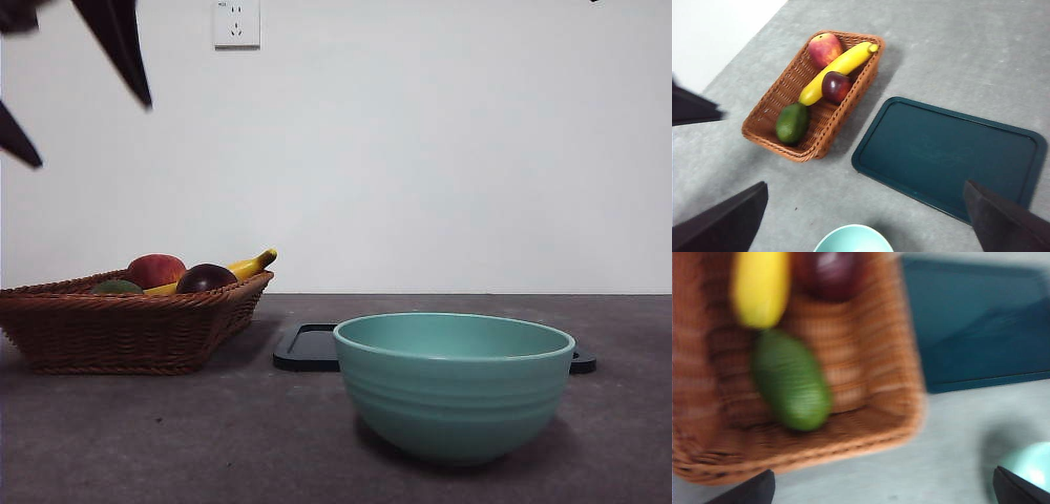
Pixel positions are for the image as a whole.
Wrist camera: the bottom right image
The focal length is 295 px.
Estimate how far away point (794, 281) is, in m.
0.268
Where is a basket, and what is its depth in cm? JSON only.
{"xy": [887, 415], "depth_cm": 28.0}
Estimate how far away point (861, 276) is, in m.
0.268
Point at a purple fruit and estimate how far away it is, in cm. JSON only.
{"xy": [832, 271], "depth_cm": 24.3}
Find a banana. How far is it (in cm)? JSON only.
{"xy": [760, 285], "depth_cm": 24.1}
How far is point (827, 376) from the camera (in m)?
0.291
